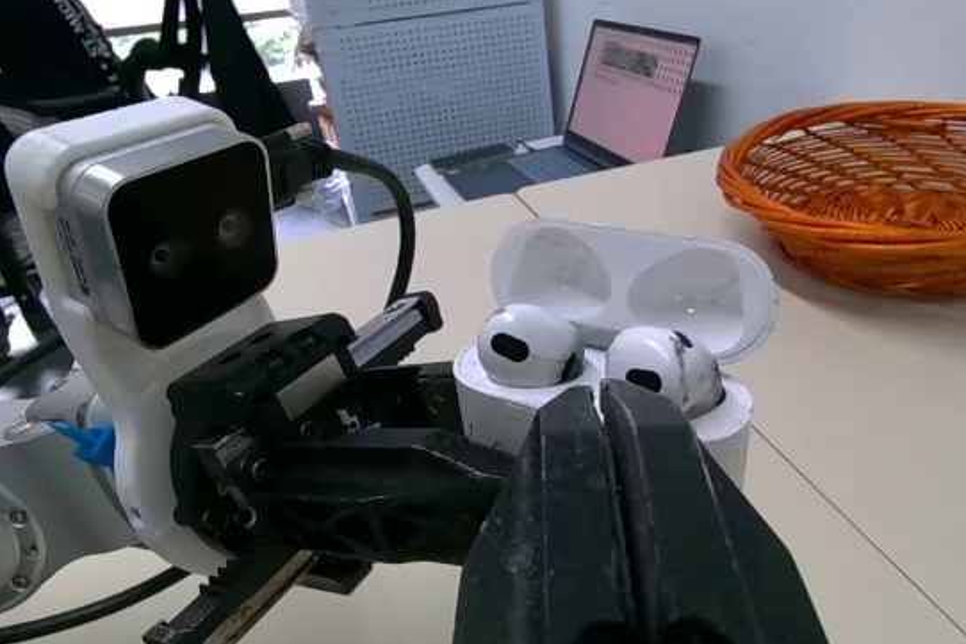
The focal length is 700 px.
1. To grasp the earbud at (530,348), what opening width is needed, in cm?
2.0 centimeters
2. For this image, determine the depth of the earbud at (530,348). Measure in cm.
12.8 centimeters
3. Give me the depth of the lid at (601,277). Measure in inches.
5.5 inches
